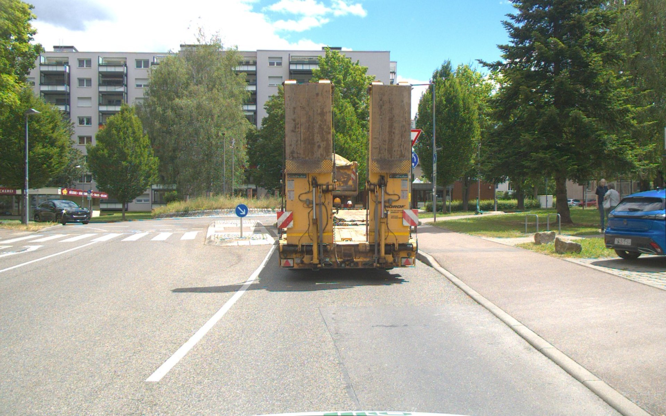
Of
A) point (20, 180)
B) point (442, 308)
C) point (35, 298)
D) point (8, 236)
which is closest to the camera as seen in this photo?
point (442, 308)

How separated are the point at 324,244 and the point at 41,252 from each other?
9799 mm

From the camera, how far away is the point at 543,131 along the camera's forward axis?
2312cm

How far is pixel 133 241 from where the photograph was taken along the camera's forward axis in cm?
1934

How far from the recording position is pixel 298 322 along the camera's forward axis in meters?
6.97

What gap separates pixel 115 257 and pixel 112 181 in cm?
4382

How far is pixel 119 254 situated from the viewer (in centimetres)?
1483

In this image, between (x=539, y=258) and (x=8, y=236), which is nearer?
(x=539, y=258)

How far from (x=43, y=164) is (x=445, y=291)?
1063 inches

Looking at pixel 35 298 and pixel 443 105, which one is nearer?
pixel 35 298

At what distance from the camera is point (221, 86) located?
66.5 m

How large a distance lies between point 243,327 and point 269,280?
141 inches

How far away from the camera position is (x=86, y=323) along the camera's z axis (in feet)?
22.4

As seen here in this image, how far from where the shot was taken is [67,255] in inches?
578

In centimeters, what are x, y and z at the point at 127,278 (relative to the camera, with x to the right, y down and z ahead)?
(-398, 133, 1056)

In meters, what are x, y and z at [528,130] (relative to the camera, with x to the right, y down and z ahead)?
(8.31, -3.09, 24.50)

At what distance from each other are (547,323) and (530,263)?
5.34 meters

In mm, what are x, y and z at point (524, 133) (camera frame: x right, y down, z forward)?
(7489, -2716, 22561)

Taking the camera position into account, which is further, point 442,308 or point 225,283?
point 225,283

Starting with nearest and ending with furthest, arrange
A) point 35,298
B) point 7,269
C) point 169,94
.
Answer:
point 35,298, point 7,269, point 169,94

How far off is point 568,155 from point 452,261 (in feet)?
41.2

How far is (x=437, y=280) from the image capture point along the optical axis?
10.3m

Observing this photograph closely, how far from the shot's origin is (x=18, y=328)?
6464 mm
